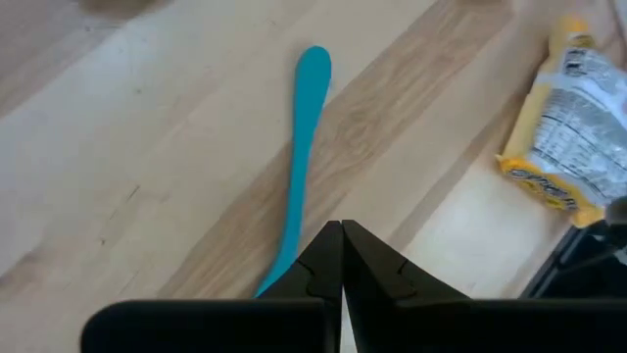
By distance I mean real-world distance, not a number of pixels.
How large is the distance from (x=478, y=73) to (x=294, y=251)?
183 millimetres

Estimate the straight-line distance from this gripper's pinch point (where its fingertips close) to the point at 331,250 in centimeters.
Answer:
2.9

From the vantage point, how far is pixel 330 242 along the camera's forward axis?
0.283 ft

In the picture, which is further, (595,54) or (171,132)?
(595,54)

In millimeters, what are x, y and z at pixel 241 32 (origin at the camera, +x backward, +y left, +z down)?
(-159, 37, -74)

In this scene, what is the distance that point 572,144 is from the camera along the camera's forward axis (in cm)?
21.9

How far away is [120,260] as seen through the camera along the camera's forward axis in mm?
151

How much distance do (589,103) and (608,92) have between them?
0.020 meters

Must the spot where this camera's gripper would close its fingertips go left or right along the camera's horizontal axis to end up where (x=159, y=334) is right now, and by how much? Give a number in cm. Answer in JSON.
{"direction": "left", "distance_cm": 2.8}

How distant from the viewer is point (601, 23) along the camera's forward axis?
0.885 feet

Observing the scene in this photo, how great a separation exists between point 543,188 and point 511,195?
0.024 m

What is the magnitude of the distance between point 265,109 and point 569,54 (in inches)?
8.31

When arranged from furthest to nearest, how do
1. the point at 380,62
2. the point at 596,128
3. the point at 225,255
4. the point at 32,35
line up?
the point at 596,128
the point at 380,62
the point at 225,255
the point at 32,35

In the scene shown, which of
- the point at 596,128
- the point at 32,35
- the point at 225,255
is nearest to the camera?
the point at 32,35

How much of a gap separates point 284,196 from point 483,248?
0.180 m

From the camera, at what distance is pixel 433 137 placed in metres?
0.220

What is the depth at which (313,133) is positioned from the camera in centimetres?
18.2

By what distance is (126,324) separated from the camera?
3.5cm

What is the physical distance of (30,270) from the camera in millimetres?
137

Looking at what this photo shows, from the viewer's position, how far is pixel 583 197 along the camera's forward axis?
0.797ft

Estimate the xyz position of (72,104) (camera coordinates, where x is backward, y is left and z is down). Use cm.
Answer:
(-13.5, 10.4, -3.2)

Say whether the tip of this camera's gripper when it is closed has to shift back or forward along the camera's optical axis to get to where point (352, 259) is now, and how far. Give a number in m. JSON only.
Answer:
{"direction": "back", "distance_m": 0.026}

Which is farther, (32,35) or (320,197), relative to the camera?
(320,197)

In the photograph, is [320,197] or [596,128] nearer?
[320,197]

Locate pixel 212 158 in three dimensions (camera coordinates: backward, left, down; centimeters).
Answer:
(-16.2, 5.3, -1.1)

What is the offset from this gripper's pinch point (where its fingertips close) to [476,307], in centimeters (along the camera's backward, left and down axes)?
(7.5, -0.8, -0.5)
